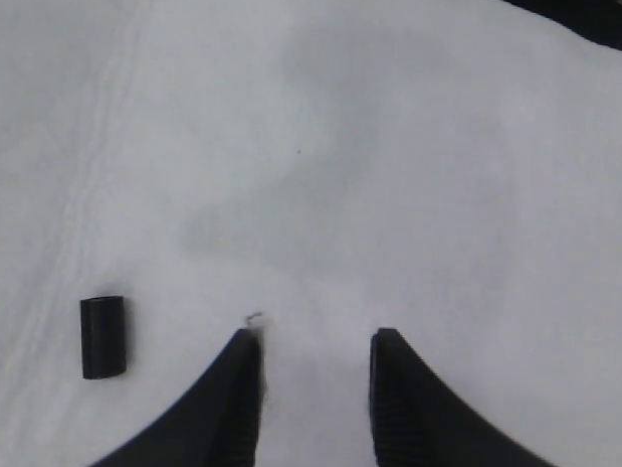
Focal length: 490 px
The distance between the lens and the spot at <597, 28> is 13 inches.
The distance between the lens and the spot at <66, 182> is 9 inches.
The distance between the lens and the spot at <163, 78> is 9 inches.
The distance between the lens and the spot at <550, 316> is 12 inches.
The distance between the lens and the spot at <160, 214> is 9 inches.
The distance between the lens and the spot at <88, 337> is 9 inches.
